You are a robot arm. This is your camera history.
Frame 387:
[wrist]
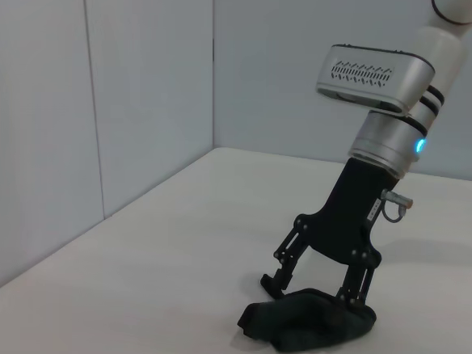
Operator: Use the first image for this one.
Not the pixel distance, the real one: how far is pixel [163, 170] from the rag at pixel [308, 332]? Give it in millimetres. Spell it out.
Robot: Four hundred sixty-one millimetres
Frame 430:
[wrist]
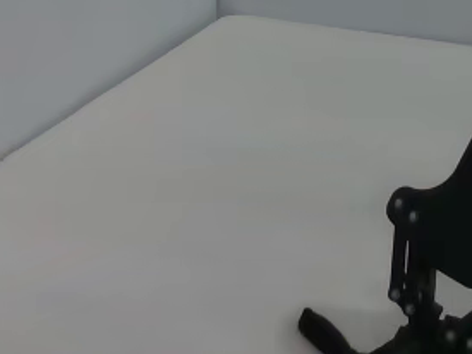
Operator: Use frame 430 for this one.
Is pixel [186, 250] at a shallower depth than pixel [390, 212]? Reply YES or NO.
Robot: NO
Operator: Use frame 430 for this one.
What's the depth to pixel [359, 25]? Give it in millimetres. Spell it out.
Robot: One thousand six millimetres
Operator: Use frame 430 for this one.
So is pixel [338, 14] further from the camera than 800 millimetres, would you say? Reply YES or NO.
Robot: YES
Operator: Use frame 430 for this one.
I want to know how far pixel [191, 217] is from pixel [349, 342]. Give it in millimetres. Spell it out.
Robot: One hundred fifty-eight millimetres
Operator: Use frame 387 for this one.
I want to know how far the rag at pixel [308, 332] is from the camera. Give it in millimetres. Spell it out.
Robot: Four hundred seventy-four millimetres
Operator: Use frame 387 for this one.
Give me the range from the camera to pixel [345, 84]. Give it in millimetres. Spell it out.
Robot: Four hundred forty millimetres
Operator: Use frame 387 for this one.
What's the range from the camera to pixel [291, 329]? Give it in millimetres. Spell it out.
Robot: Four hundred seventy-two millimetres
